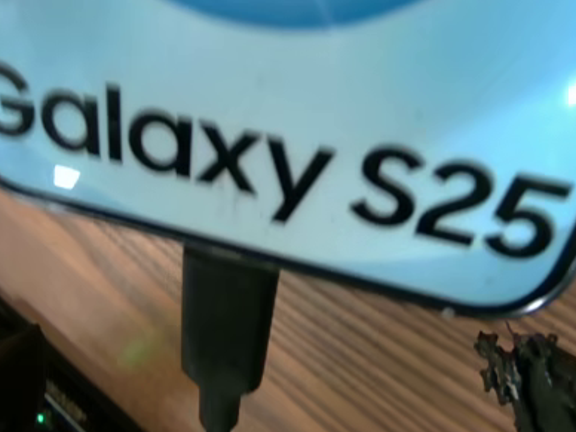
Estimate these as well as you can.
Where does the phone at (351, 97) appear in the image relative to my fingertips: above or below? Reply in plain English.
The phone at (351, 97) appears above the fingertips in the image.
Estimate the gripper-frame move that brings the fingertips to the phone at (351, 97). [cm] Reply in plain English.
Roughly 0.7 centimetres to the right, 6.0 centimetres up and 3.0 centimetres back.
